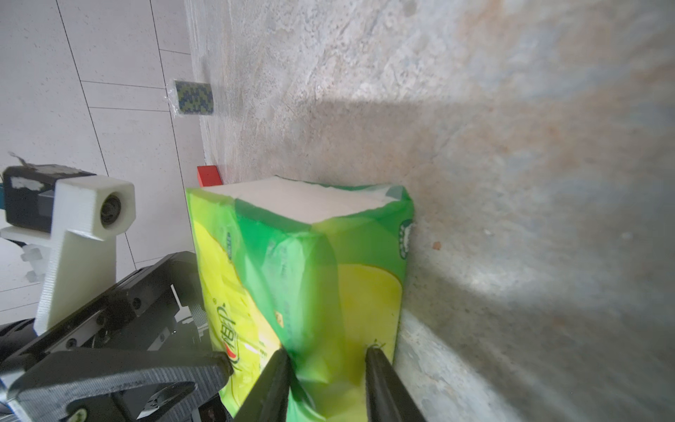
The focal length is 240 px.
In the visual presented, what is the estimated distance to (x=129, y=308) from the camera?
0.167 meters

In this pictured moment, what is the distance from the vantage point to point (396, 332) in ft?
0.372

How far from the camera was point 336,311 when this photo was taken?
77 millimetres

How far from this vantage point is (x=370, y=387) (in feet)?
0.278

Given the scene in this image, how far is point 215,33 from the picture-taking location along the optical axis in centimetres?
29.1

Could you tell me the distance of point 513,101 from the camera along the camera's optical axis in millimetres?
66

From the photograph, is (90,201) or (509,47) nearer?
(509,47)

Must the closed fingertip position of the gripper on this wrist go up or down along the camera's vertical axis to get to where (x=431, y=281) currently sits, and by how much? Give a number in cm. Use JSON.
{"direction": "up", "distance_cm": 2.8}

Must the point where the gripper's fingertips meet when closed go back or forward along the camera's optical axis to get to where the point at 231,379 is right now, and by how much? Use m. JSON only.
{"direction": "forward", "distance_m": 0.044}

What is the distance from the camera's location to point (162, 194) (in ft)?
1.771

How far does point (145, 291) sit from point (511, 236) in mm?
231

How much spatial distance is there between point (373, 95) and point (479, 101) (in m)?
0.046

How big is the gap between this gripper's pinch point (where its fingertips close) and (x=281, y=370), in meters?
0.024

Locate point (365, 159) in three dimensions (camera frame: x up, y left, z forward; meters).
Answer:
(0.029, -0.019, 0.117)

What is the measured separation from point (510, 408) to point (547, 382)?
0.060ft

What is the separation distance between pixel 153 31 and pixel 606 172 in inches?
25.02

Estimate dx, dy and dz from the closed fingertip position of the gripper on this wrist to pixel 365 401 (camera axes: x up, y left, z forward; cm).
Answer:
(-1.8, -1.5, 0.3)

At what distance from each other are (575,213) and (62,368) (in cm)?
21.8

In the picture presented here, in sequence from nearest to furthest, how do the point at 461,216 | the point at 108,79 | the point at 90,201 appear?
1. the point at 461,216
2. the point at 90,201
3. the point at 108,79

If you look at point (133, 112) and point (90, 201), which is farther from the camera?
point (133, 112)

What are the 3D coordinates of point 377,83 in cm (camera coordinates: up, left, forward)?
(5.7, -2.2, 10.3)

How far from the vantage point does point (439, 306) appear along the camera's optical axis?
0.097m

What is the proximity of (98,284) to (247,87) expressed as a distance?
0.193m

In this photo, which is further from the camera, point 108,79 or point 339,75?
point 108,79

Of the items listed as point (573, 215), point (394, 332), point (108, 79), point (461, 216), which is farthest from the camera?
point (108, 79)

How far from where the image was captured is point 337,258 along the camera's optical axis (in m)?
0.074

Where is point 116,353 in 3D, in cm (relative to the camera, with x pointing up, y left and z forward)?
(-6.8, 11.8, 13.3)
